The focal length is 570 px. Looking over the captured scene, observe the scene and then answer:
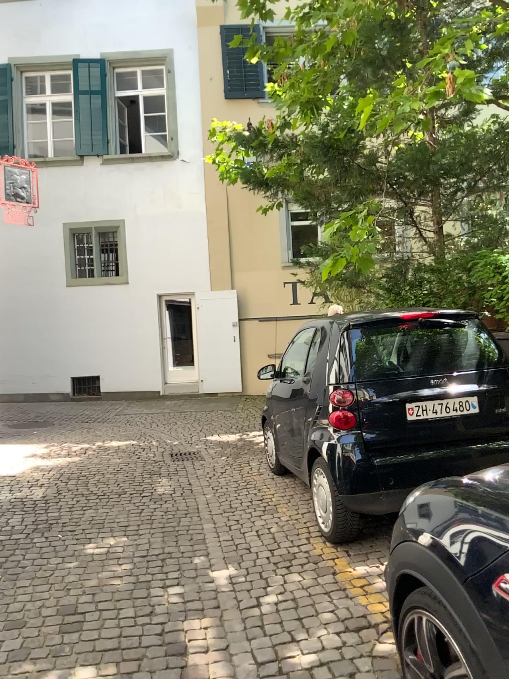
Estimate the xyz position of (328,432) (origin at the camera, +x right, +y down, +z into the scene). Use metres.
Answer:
(0.49, 0.63, 3.77)

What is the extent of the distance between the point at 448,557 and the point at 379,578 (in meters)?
1.64

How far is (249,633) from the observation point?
2711 millimetres

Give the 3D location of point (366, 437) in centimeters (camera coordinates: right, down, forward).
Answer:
(69, 63, 355)

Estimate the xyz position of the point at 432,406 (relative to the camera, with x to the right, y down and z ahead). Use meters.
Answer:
(1.15, 0.44, 3.67)

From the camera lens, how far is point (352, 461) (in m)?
3.50

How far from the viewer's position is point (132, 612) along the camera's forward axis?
2951 millimetres

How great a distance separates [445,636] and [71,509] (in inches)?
145

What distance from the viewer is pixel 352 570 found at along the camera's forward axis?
3.31m

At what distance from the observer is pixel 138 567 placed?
11.6ft

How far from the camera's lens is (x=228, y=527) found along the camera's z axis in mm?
4203

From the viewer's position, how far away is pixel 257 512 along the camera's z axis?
14.8 ft

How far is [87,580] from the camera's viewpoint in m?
3.34

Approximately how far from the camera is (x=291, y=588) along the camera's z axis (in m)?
3.13
